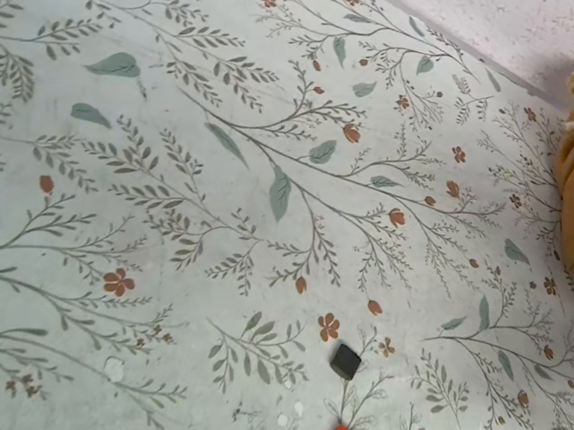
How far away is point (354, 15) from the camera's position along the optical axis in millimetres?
456

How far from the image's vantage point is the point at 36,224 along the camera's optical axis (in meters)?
0.305

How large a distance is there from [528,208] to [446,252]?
0.405 ft

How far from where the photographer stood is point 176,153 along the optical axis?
350 mm

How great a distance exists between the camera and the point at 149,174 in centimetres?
33.8

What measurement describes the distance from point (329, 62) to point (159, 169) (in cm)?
17.0

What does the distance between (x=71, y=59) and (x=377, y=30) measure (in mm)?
254

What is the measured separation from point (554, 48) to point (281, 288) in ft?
1.404

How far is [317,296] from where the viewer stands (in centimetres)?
34.1

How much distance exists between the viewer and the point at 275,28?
0.419 metres

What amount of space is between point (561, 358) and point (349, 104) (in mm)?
273

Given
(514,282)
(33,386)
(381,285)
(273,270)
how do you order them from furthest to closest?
1. (514,282)
2. (381,285)
3. (273,270)
4. (33,386)

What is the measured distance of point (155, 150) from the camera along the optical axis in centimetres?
34.6

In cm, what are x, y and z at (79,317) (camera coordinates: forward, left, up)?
(29.2, 10.2, -4.8)

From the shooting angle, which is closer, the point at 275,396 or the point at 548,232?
the point at 275,396

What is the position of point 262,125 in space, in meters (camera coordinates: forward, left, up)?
(0.381, 0.015, 0.063)

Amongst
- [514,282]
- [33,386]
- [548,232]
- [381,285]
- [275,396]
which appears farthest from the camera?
[548,232]

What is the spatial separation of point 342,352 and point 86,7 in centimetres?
27.4

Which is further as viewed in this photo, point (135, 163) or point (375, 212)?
point (375, 212)

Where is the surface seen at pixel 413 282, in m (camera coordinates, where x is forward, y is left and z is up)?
(0.373, -0.097, -0.047)

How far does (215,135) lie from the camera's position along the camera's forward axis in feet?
1.196

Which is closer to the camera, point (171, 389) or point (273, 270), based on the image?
point (171, 389)

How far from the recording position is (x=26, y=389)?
0.273 metres
